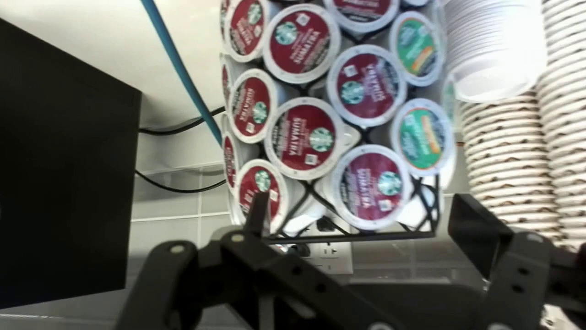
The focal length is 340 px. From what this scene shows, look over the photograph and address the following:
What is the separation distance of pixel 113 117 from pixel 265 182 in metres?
0.422

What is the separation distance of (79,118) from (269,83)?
1.277 feet

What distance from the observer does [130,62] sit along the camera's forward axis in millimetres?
500

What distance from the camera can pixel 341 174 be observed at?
0.200 m

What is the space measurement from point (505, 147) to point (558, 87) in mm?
75

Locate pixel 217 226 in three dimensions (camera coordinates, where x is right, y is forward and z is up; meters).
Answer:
(-0.153, 0.663, -0.119)

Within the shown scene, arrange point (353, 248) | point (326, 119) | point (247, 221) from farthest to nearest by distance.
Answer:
point (353, 248) → point (326, 119) → point (247, 221)

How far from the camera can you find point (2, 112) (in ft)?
1.272

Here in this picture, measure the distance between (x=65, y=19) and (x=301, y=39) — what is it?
35.3cm

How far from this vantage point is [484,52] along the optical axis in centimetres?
31.4

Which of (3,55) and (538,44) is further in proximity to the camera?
(3,55)

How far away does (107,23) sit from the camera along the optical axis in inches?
16.25

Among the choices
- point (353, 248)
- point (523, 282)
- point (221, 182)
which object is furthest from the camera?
point (221, 182)

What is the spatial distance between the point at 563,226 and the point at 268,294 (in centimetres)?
36.0

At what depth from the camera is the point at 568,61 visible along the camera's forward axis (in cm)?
31.9

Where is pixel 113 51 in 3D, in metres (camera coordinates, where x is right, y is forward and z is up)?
(-0.254, 0.470, 0.160)

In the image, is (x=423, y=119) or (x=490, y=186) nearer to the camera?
(x=423, y=119)

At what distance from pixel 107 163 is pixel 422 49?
477 millimetres

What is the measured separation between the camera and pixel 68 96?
465 millimetres

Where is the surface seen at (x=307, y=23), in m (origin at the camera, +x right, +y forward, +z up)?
(0.008, 0.209, 0.089)

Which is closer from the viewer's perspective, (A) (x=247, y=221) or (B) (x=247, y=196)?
(A) (x=247, y=221)

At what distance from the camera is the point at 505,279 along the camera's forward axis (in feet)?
0.289

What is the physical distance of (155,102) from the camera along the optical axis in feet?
2.093
